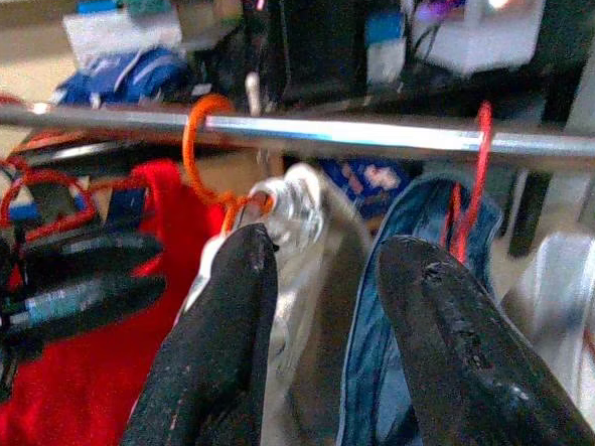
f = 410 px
Say the depth of the point at (x=538, y=375).
a: 0.116 m b: 0.059 m c: 0.030 m d: 0.016 m
b: 0.059 m

I'm trying to figure out if the point at (x=485, y=294) or the point at (x=428, y=27) is closer to the camera. Which?
a: the point at (x=428, y=27) b: the point at (x=485, y=294)
b: the point at (x=485, y=294)

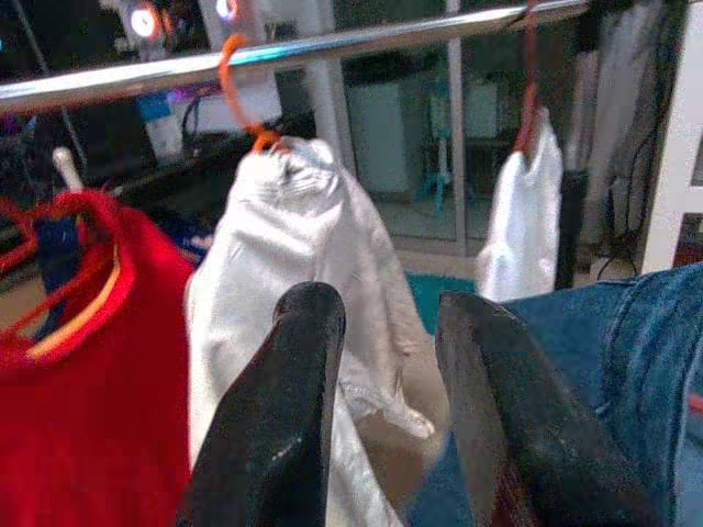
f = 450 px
Say the depth of the point at (x=130, y=310).
a: 0.243 m b: 0.398 m
b: 0.398 m

I'm trying to figure out if the point at (x=111, y=86) or the point at (x=44, y=37) is closer to the camera. Which?
a: the point at (x=44, y=37) b: the point at (x=111, y=86)
b: the point at (x=111, y=86)

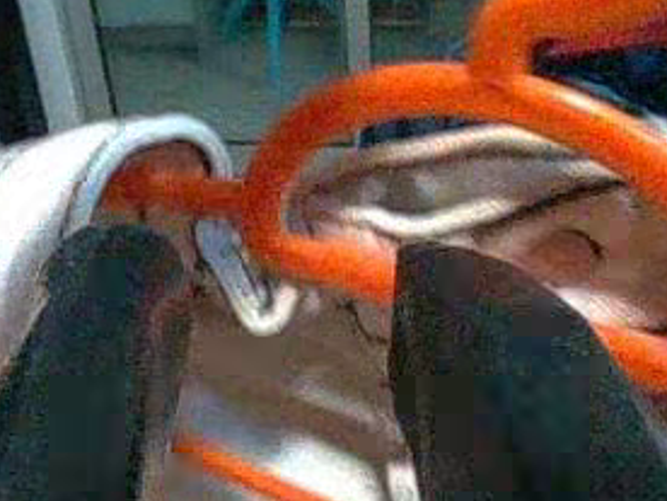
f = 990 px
Say the depth of the point at (x=339, y=231).
a: 0.033 m b: 0.145 m c: 0.069 m
b: 0.145 m

I'm trying to figure out if the point at (x=544, y=315) or the point at (x=518, y=189) is closer to the camera. Which?
a: the point at (x=544, y=315) b: the point at (x=518, y=189)
a: the point at (x=544, y=315)

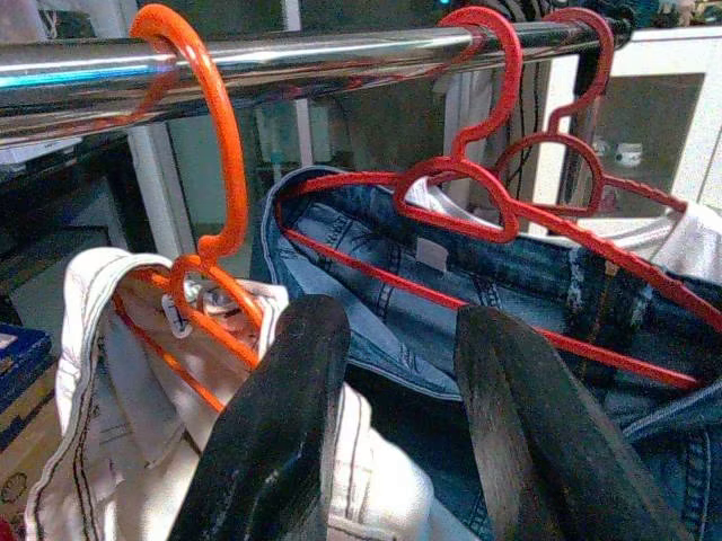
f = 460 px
Say the depth of the point at (x=307, y=231).
a: 0.179 m b: 0.291 m
b: 0.291 m

I'm trying to figure out if the point at (x=169, y=28) or the point at (x=28, y=183) is closer to the camera. Which?
a: the point at (x=169, y=28) b: the point at (x=28, y=183)
a: the point at (x=169, y=28)

